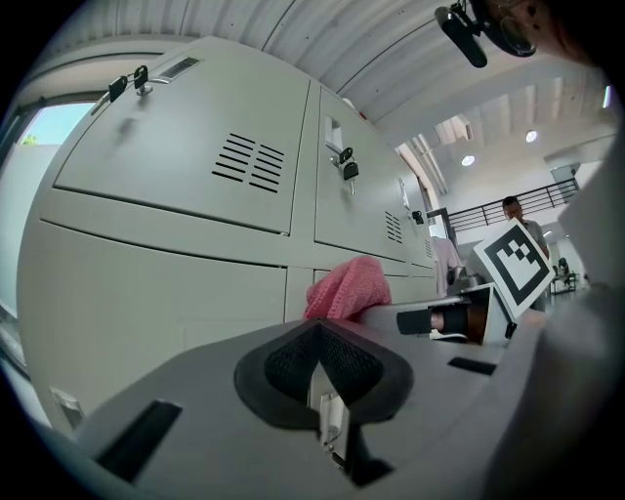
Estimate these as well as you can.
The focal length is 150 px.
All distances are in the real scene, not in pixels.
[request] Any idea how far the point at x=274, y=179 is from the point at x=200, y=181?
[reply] roughly 7.3 cm
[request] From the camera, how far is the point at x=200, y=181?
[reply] Roughly 10.2 cm.
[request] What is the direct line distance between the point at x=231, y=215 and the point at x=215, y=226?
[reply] It comes to 1.7 cm.
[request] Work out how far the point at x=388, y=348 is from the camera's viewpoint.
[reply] I'd estimate 6.5 cm.
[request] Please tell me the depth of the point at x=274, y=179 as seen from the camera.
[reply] The camera is 14.6 cm from the point at x=274, y=179.
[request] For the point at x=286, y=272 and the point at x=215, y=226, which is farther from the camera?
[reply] That's the point at x=286, y=272.
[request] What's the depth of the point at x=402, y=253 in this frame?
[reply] About 30.2 cm from the camera.
